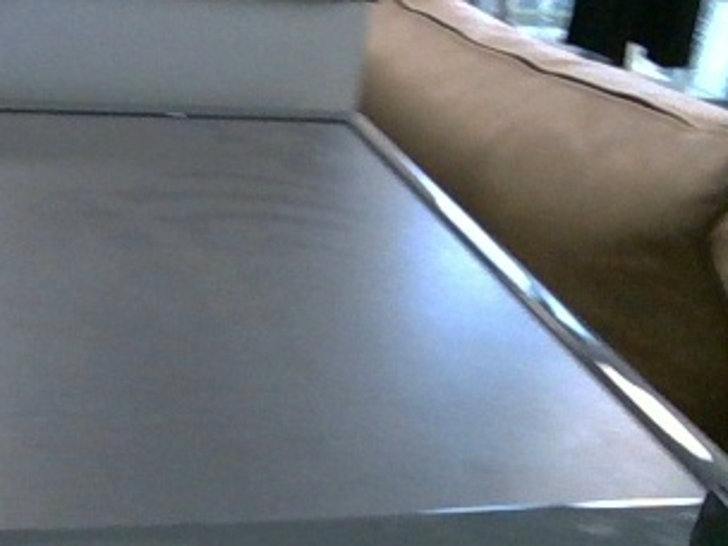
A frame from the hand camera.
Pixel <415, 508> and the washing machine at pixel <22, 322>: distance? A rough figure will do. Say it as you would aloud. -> One hundred eighty-three millimetres
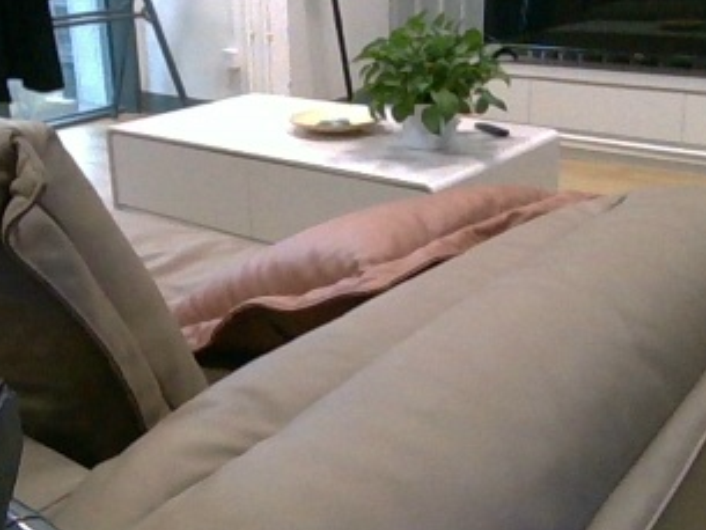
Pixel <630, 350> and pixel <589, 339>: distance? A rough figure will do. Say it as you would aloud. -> Forty millimetres
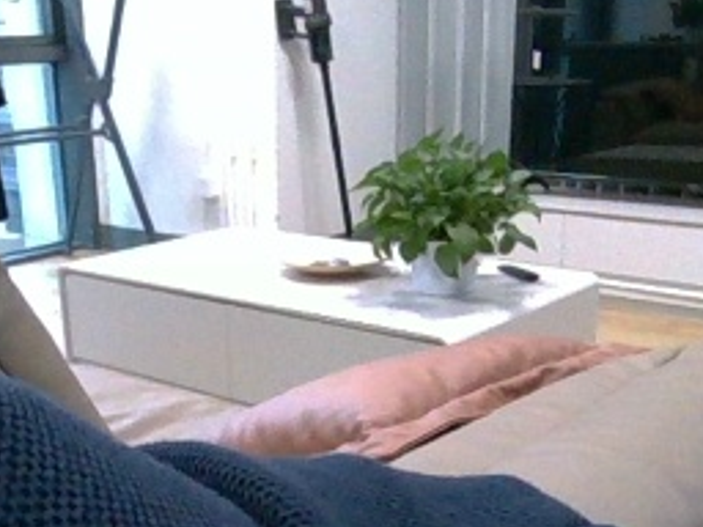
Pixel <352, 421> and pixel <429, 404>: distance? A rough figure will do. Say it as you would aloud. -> Seventy-six millimetres
